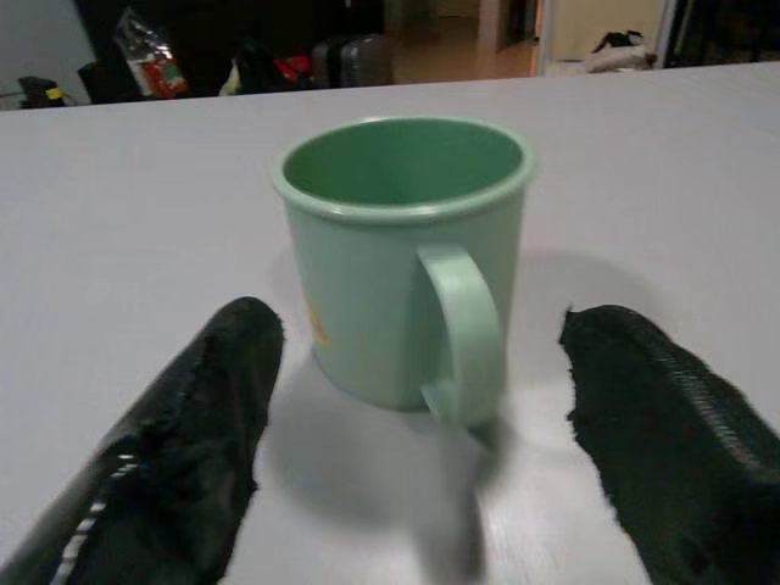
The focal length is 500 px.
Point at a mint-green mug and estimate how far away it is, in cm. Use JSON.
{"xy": [410, 335], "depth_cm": 15.8}
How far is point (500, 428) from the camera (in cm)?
16.9
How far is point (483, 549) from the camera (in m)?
0.138
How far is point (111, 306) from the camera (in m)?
0.241
